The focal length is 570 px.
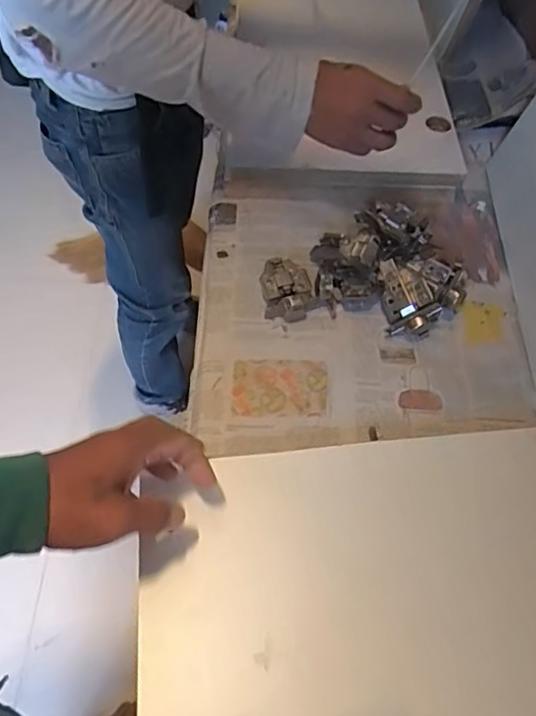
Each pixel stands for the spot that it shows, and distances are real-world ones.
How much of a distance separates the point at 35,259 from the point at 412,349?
1446 millimetres

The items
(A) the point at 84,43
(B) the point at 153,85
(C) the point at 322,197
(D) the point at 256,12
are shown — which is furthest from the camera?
(D) the point at 256,12

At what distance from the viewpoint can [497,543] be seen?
0.538m

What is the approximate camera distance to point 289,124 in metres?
0.626

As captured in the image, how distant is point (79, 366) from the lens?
1.840m

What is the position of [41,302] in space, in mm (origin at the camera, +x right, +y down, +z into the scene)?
(-682, -167, 1726)

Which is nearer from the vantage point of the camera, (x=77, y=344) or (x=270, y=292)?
(x=270, y=292)

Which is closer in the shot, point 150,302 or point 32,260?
point 150,302

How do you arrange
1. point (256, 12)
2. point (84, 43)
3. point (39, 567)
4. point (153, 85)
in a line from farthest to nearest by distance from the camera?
1. point (39, 567)
2. point (256, 12)
3. point (153, 85)
4. point (84, 43)

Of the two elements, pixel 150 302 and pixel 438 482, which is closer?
pixel 438 482

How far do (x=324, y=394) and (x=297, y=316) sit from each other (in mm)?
98

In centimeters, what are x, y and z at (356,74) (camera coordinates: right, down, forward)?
(8.8, -28.3, 57.1)

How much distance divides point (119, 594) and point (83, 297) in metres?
0.866

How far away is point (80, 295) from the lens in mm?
1664

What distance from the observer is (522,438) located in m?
0.539

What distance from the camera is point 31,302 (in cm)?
172.6

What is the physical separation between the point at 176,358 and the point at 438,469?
0.690 meters

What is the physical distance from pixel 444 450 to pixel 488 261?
10.47 inches

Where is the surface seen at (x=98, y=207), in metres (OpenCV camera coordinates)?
(-0.248, -0.221, 0.838)

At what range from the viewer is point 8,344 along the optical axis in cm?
180.2

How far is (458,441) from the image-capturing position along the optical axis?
54.5 cm

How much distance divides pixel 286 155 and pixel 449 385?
32.2cm

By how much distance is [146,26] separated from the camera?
529 mm
